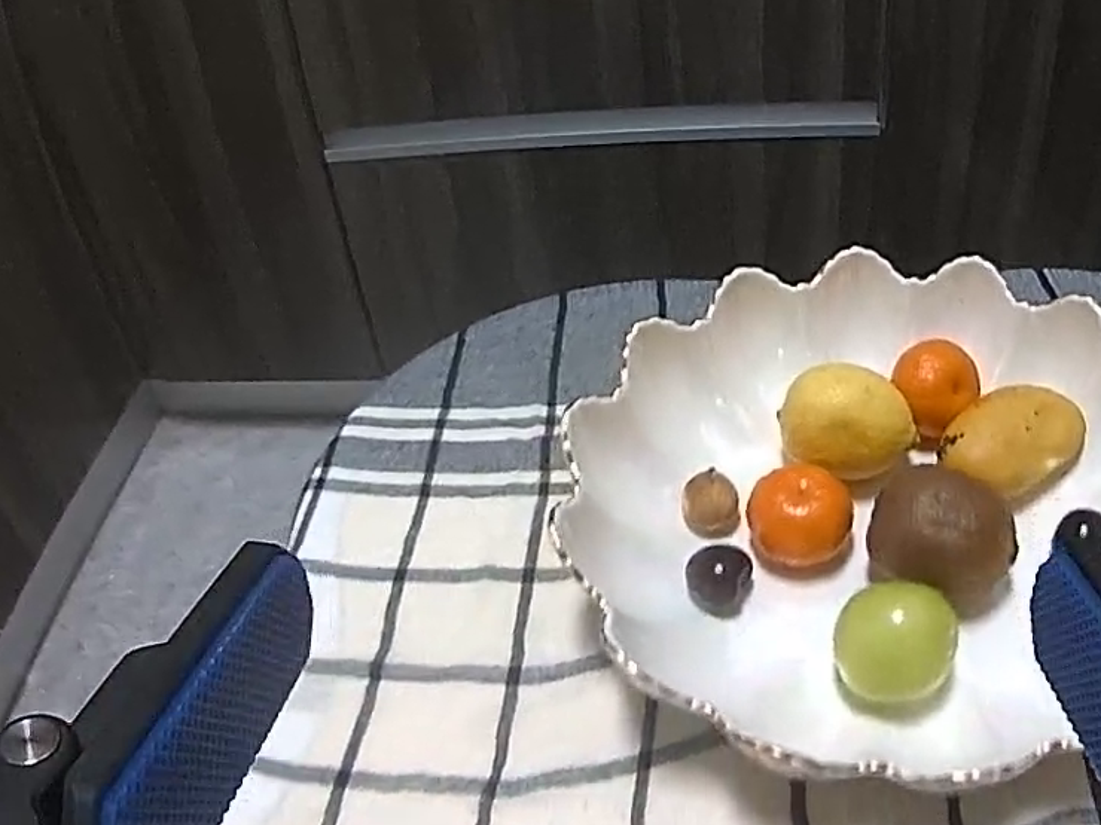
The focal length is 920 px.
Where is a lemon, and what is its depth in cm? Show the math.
Location: (842, 418)
Edges: (784, 399), (912, 445)
Size in pixels = √((912 − 784)² + (445 − 399)²) = 136 px
Actual size ≈ 6.2 cm
Depth = focal length × actual size / size in pixels = 920 × 6.2 / 136 = 41.9 cm
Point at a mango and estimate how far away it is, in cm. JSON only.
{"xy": [1015, 437], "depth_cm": 39.6}
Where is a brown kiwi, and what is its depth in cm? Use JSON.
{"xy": [939, 534], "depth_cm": 34.7}
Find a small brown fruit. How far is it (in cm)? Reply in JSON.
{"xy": [708, 503], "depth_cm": 39.9}
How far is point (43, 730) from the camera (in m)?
0.065
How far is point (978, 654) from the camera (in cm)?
34.6
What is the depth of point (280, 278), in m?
1.040
